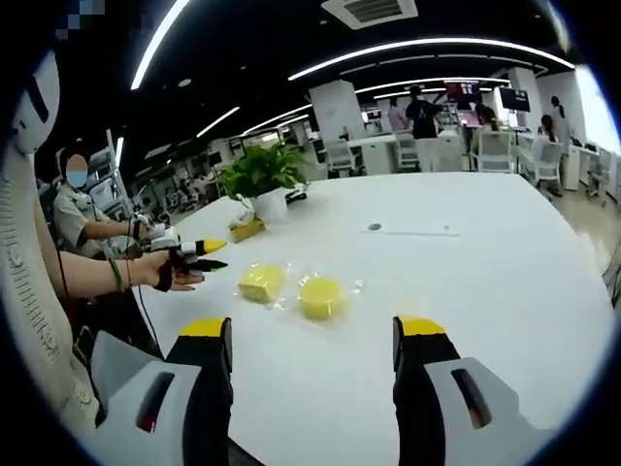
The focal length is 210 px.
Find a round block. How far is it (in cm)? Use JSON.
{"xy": [320, 295], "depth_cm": 34.4}
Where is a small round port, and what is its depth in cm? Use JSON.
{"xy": [374, 228], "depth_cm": 57.2}
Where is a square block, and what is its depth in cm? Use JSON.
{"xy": [261, 282], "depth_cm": 41.9}
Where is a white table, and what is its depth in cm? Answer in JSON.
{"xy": [485, 251], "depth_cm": 33.3}
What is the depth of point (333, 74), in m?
4.241
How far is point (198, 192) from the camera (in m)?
4.896
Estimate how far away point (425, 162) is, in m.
2.433
